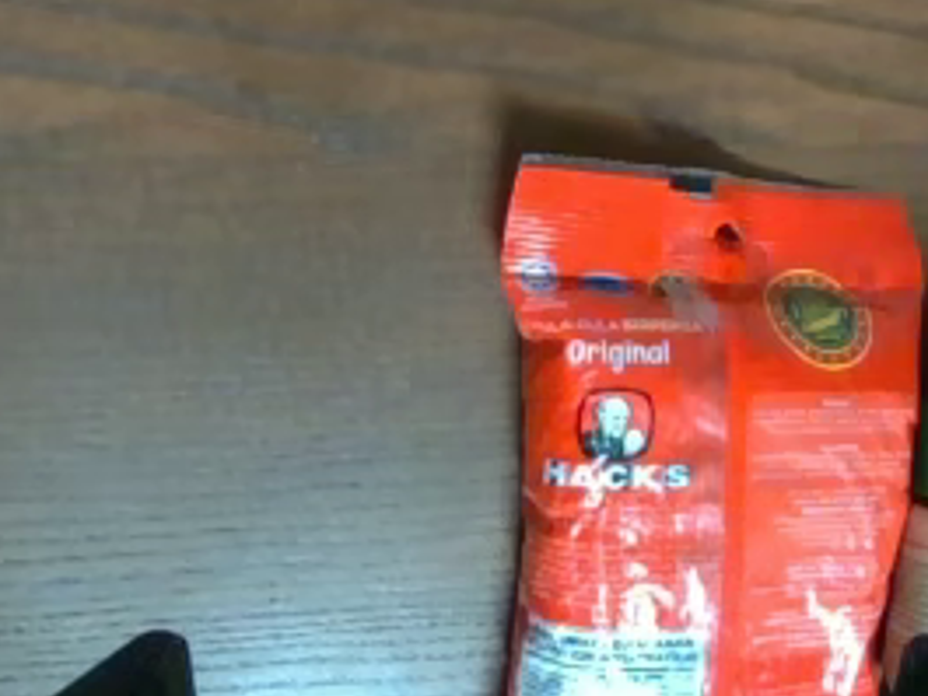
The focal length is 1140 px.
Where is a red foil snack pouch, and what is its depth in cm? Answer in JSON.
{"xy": [712, 295], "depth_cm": 26.5}
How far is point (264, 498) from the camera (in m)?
0.270
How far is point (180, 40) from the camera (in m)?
0.259
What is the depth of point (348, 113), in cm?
26.8
